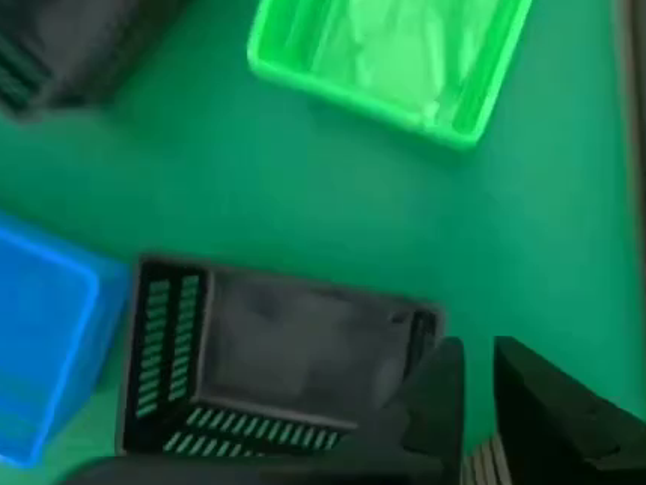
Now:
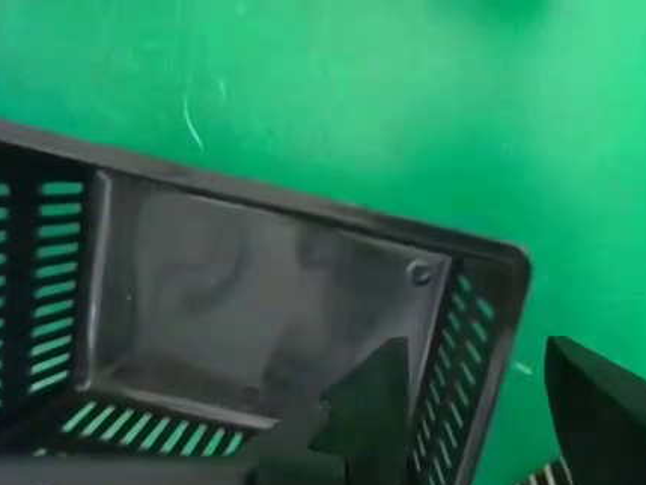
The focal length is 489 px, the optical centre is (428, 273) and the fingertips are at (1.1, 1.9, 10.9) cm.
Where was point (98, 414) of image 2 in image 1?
[205, 413]
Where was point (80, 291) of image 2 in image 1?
[195, 339]
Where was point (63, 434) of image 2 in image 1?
[188, 425]
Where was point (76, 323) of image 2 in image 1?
[191, 358]
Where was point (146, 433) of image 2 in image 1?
[235, 423]
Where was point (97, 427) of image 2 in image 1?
[206, 420]
